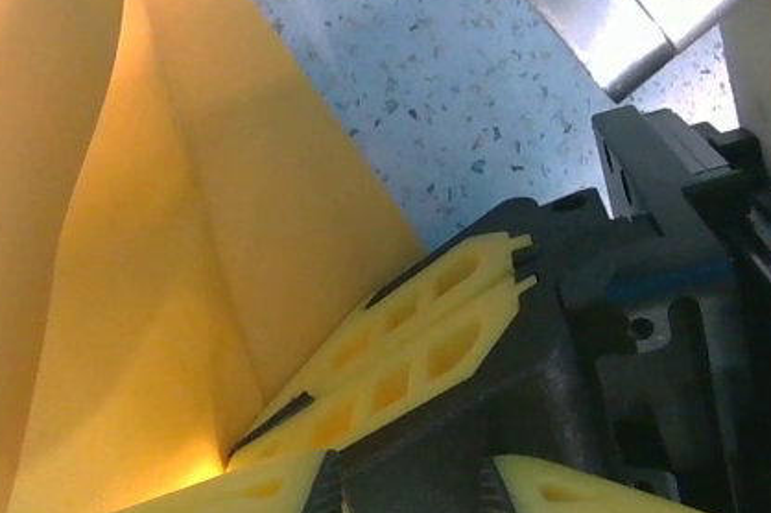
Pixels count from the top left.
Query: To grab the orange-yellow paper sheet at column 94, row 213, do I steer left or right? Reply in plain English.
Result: Relative to the gripper, the orange-yellow paper sheet at column 94, row 213 is on the left.
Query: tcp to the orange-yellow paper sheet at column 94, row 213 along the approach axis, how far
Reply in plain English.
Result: The forward distance from the fingertips along the approach axis to the orange-yellow paper sheet at column 94, row 213 is 38 mm.
